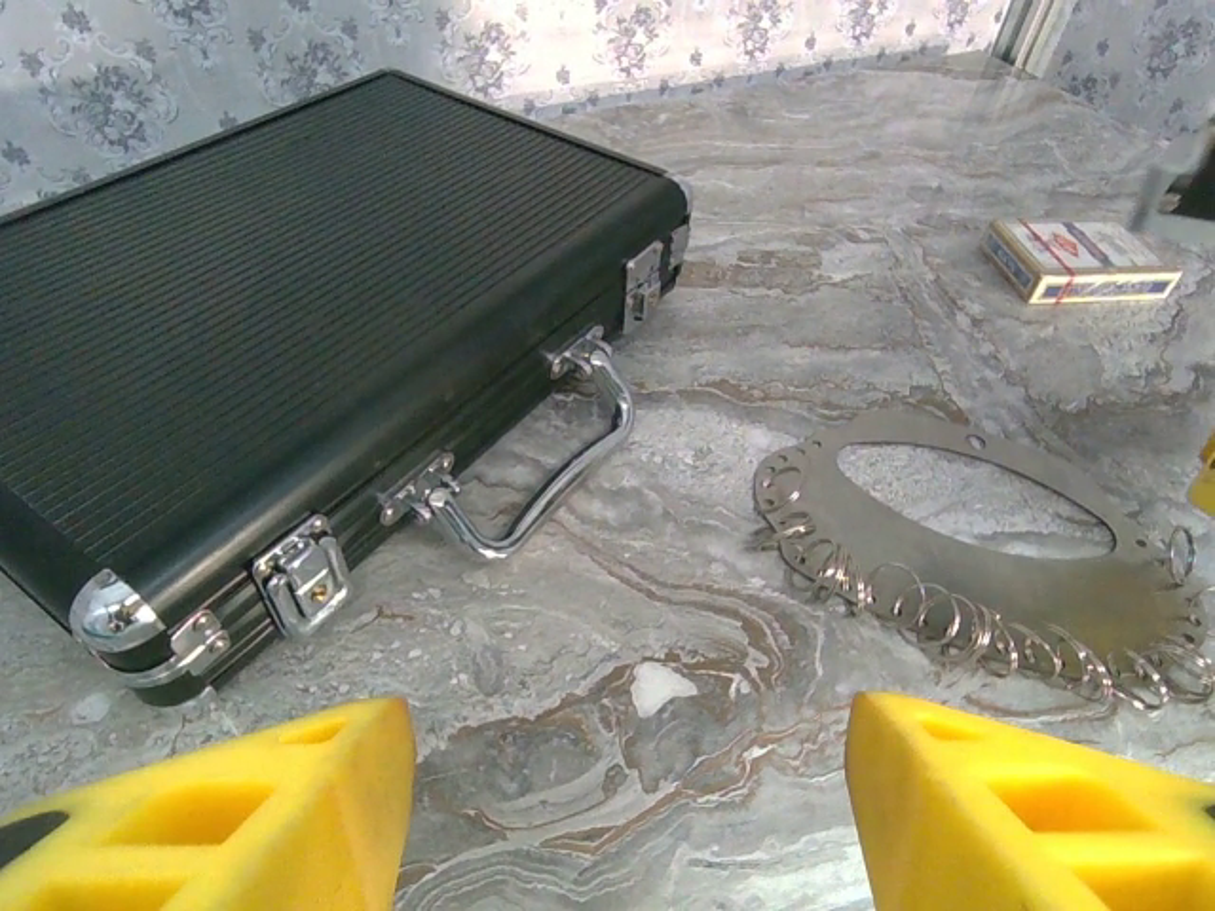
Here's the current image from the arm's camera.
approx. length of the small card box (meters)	0.090
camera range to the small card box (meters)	0.410
